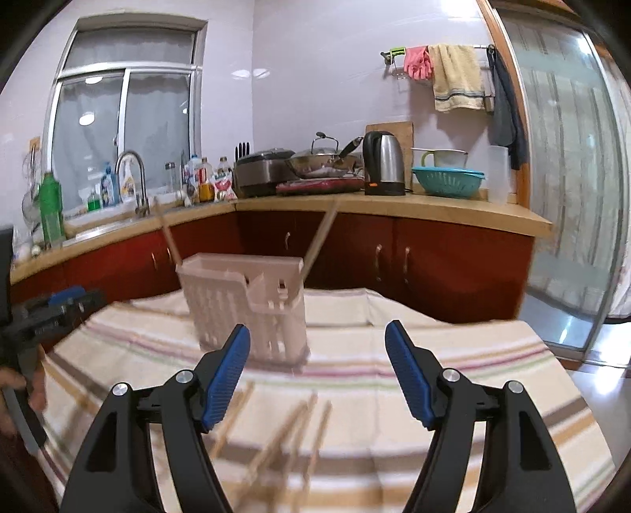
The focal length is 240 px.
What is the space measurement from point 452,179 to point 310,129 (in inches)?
37.82

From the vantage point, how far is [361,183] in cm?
104.2

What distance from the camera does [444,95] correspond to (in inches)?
29.60

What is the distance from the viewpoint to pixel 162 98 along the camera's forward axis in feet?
3.784

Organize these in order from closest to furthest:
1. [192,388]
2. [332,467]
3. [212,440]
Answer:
[192,388], [332,467], [212,440]

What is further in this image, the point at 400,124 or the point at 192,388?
the point at 400,124

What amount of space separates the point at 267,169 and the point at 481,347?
43.11 inches

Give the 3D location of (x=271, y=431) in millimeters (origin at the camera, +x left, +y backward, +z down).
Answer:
(51, -222, 185)

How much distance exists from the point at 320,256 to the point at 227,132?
1.312 metres

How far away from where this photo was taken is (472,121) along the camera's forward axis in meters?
0.770

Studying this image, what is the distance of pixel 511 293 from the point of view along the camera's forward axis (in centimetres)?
45.9

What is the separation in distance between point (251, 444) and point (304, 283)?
700 millimetres

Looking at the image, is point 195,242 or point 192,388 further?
point 195,242

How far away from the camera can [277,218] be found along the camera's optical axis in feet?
2.915

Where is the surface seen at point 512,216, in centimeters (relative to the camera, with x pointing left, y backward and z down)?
(-43.9, -40.2, -11.2)

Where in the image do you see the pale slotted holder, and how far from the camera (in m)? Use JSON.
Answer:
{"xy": [245, 307], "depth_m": 0.287}

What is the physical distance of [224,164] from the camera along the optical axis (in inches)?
50.30

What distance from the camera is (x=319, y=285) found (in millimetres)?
848
